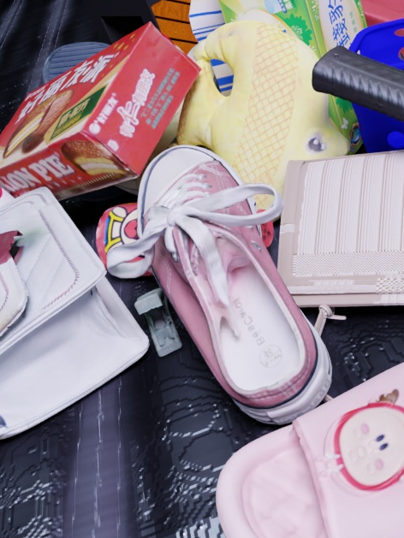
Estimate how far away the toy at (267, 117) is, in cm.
62.2
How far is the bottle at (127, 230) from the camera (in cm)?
61.2
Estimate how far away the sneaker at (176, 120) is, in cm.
78.2
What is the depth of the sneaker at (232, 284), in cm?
49.5
